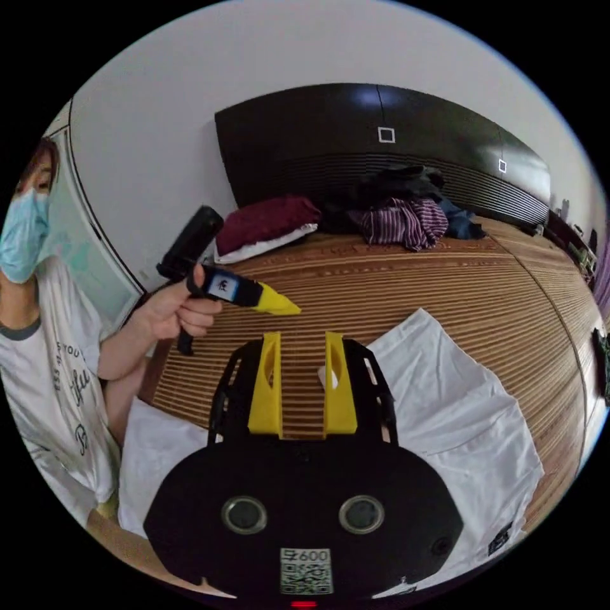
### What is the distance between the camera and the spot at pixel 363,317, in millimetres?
About 422 mm

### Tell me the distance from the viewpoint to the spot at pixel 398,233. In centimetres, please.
About 57.0 cm

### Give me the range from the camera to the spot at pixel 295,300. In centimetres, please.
About 50.0 cm

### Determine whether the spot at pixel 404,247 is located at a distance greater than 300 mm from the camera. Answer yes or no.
Yes

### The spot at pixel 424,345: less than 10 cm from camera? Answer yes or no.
No

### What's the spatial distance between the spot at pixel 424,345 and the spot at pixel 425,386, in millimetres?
About 92 mm

